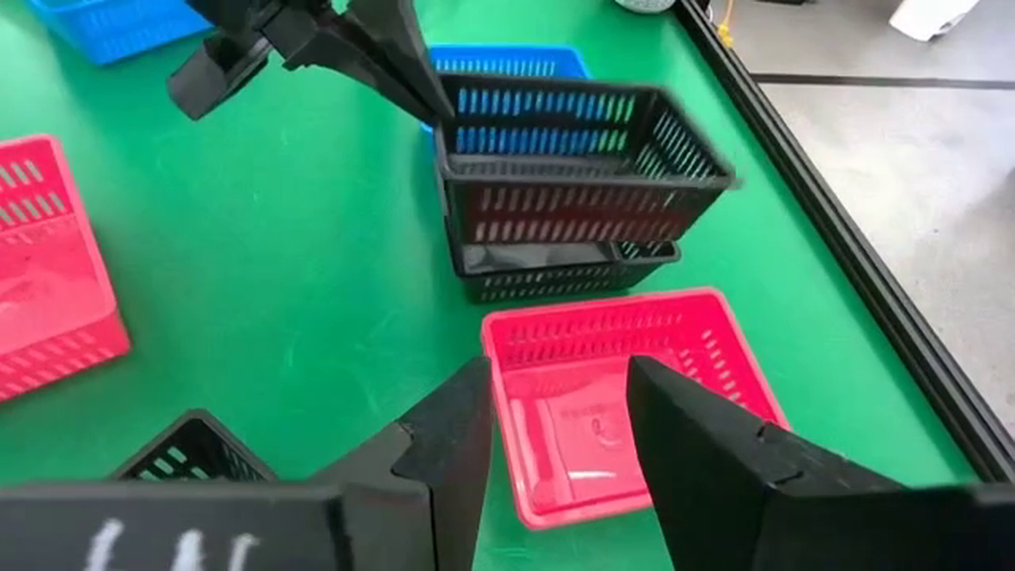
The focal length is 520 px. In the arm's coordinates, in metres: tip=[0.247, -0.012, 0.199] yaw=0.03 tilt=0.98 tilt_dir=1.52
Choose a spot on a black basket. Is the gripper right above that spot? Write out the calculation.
Black basket: pixel (579, 151)
Where the gripper would land: (485, 545)
Error right in the image ≈ 0.050 m
Error up in the image ≈ 0.223 m
Image right, in the arm's axes = (cos(yaw), sin(yaw)) = (cos(0.03), sin(0.03)) = (1.000, 0.030)
Image up, in the arm's axes = (-sin(yaw), cos(yaw)) = (-0.030, 1.000)
Move = error right · image right + error up · image up = 0.050 · (1.000, 0.030) + 0.223 · (-0.030, 1.000) = (0.043, 0.225) m
Target = tip + move = (0.247, -0.012) + (0.043, 0.225) = (0.290, 0.213) m
Distance to move = √(0.043² + 0.225²) = 0.229 m
Lined up (within 0.02 m)? 0.229 ≥ 0.02, so no
